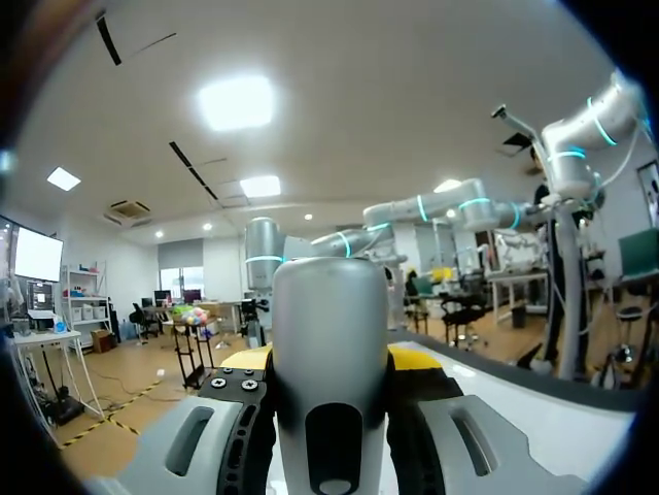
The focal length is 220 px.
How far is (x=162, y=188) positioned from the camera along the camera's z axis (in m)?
2.44

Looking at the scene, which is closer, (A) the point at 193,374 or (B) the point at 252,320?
(B) the point at 252,320

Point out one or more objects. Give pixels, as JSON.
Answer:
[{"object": "probe", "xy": [330, 340]}]

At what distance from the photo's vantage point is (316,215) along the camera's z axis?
4.80m

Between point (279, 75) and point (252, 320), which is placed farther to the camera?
point (279, 75)

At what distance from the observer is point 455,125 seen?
202.1 centimetres

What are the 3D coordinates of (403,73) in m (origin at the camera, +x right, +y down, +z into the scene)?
(0.597, -1.583, 1.343)

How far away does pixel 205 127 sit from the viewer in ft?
5.37

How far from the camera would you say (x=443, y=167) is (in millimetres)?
3137

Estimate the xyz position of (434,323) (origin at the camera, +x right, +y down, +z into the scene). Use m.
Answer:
(1.768, 1.214, 3.474)

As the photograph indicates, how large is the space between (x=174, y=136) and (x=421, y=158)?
3.26 metres

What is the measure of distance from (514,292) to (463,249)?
201.5 cm

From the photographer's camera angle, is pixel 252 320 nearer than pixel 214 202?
Yes

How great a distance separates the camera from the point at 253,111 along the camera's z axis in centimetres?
158.6

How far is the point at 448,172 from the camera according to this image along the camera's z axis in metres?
3.35

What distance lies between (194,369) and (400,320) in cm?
241.3

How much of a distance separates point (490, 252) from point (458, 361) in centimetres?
587.1

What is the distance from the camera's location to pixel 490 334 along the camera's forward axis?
2309mm
